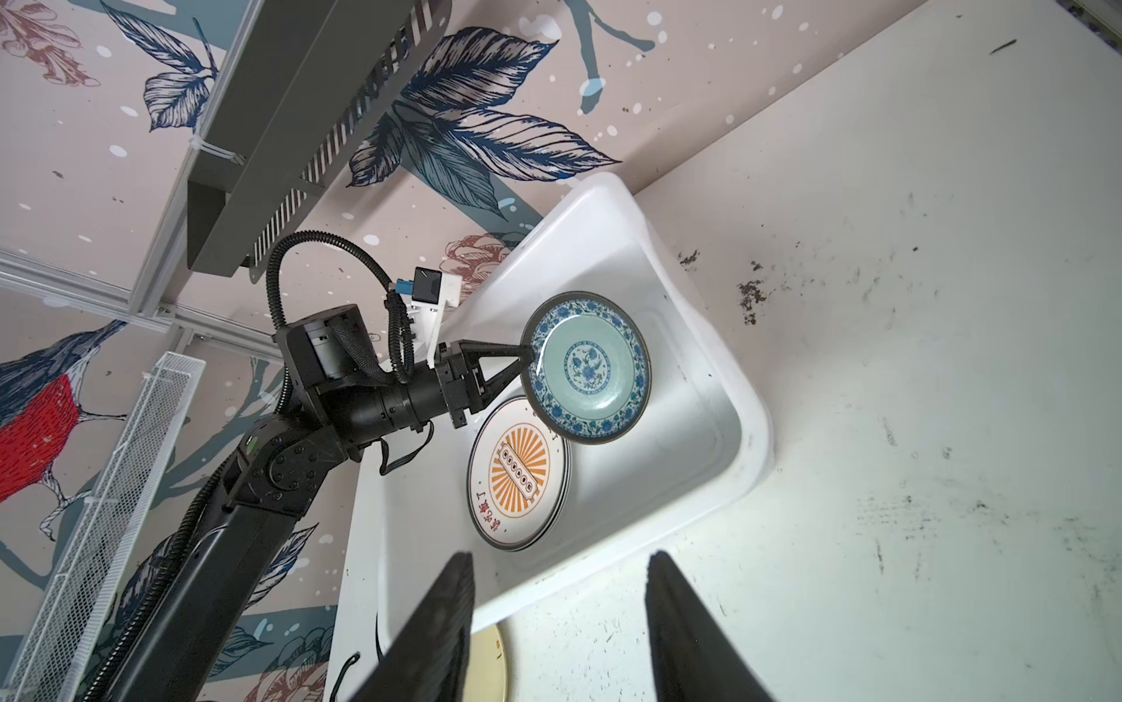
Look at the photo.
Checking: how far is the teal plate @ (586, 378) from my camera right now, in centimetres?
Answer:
41.6
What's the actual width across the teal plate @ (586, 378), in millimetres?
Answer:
138
